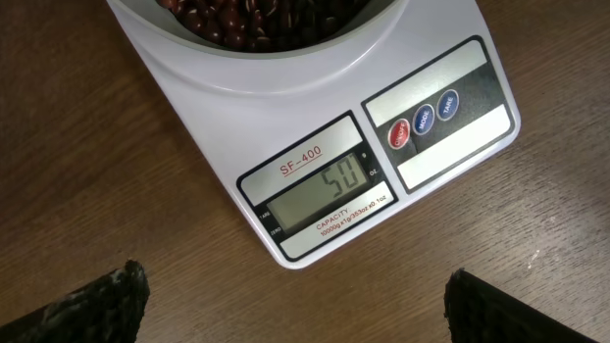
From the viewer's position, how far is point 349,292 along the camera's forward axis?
0.635 ft

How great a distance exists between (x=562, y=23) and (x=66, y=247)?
313mm

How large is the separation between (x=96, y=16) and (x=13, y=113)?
0.230 ft

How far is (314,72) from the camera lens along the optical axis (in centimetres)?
14.5

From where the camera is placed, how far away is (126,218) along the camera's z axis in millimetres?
181

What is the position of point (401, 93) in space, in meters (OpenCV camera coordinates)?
(0.048, -0.039, 0.159)

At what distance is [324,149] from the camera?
6.34 inches

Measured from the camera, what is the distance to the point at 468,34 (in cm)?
15.7

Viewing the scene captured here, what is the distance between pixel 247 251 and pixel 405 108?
0.389 feet

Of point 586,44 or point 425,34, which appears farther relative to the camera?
point 586,44

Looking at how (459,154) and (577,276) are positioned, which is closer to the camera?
(459,154)

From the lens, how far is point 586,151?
19.1 centimetres

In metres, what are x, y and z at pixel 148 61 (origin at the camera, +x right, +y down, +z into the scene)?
(-0.073, -0.051, 0.147)

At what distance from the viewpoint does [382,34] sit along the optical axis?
0.149 m

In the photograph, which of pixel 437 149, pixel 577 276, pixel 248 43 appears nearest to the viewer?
pixel 248 43

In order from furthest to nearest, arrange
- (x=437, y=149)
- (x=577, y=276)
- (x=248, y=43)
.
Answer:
(x=577, y=276) > (x=437, y=149) > (x=248, y=43)

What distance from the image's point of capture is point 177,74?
0.143 m

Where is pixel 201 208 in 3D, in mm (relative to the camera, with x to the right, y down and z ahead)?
(-59, 21, 182)

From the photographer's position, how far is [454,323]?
0.095 m

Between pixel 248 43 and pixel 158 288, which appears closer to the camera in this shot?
pixel 248 43

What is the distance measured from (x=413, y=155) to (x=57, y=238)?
0.205 meters

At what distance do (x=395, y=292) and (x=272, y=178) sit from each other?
107 mm

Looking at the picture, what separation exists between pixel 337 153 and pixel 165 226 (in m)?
0.108
